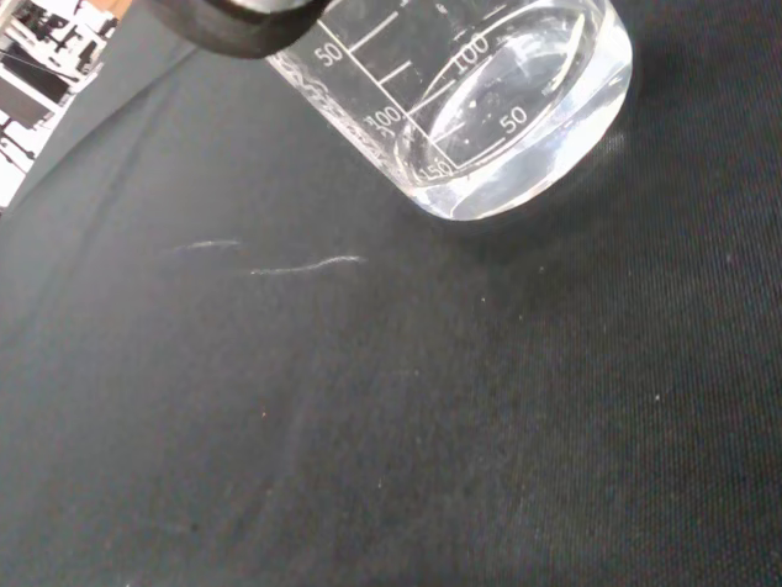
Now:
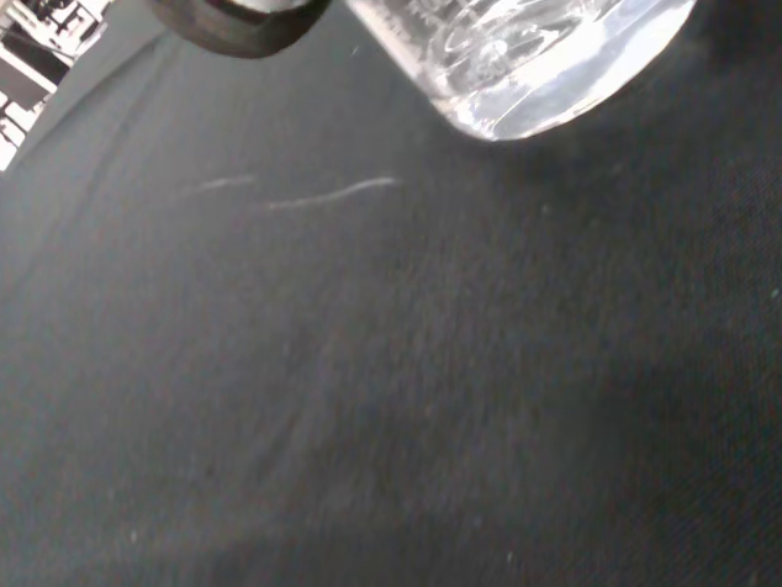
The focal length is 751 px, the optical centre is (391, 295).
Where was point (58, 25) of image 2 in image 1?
[57, 43]
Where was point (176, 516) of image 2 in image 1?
[164, 569]
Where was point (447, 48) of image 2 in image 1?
[402, 152]
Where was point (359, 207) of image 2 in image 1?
[329, 281]
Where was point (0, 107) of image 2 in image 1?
[1, 126]
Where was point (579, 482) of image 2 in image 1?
[497, 557]
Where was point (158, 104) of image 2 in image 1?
[152, 155]
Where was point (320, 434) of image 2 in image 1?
[289, 499]
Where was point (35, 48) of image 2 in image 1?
[34, 68]
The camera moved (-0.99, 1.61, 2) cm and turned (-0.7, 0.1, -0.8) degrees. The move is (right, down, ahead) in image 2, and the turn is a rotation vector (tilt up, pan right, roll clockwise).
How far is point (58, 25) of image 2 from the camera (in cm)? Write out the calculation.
Match in image 1: (57, 43)
Lens distortion: small
With the camera's turn undone = (57, 43) rotated by (0.7, -0.1, 0.8) degrees = (58, 28)
Shift in y = 28 - 25 = 3 px, too small to triangulate
Depth: about 486.8 cm
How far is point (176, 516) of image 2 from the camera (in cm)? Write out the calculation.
Match in image 1: (164, 569)
Lens distortion: small
With the camera's turn undone = (164, 569) rotated by (0.7, -0.1, 0.8) degrees = (160, 556)
Shift in y = 556 - 516 = 40 px
Pixels from centre = 556 - 295 = 261 px
Depth = (focal length * move down - pixels from centre * move ahead) / shift = (751 * 1.61 - 261 * 2) / 40 = (1209.11 - 522) / 40 = 687.11 / 40 = 17.2 cm
